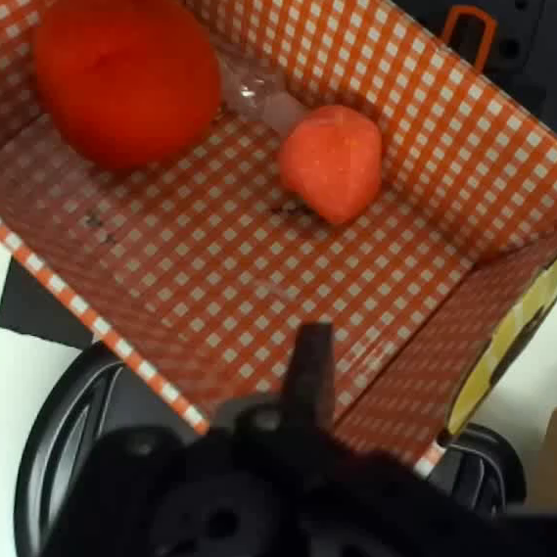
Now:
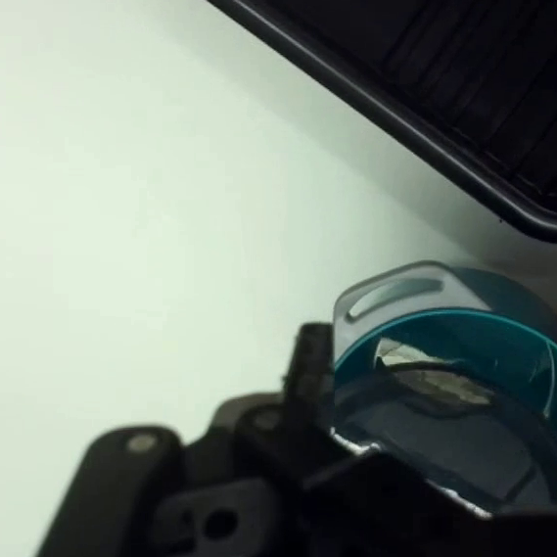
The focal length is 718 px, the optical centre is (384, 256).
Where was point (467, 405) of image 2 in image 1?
out of view
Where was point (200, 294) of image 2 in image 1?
out of view
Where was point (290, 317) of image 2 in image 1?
out of view
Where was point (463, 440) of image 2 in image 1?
out of view
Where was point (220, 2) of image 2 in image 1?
out of view
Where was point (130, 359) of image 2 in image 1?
out of view
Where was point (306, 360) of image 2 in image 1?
on the gripper
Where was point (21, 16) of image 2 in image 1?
out of view
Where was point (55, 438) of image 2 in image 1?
out of view
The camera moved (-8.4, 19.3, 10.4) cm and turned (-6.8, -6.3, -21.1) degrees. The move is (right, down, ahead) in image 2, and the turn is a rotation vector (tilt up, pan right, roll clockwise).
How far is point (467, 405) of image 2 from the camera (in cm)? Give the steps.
Match in image 1: out of view, so can't triangulate
Depth ≈ 26.0 cm
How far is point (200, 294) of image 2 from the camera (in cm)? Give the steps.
Match in image 1: out of view, so can't triangulate
Depth ≈ 35.7 cm
